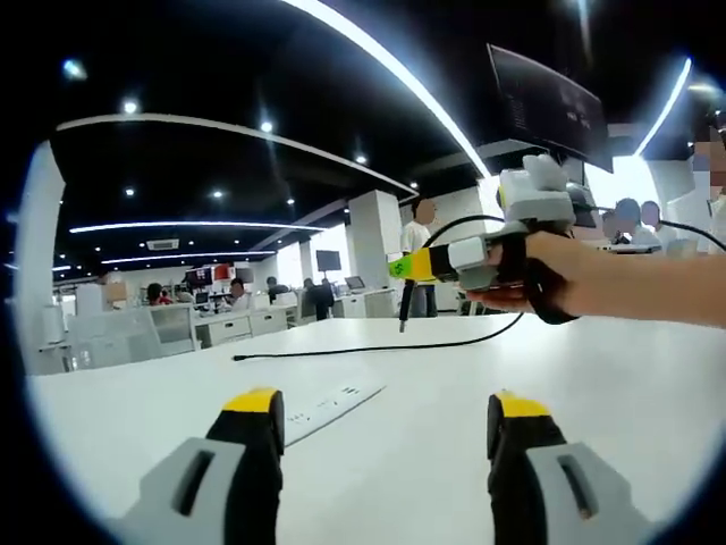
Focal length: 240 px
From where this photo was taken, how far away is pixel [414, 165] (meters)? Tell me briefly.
The distance from the camera to pixel [414, 165] is 4.00 meters.
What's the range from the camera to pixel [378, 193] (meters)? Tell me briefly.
Pixel [378, 193] is at a depth of 4.38 meters.
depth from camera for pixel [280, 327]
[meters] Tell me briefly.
The z-distance from the camera to pixel [280, 327] is 2.19 meters.
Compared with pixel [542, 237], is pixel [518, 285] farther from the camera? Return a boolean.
true
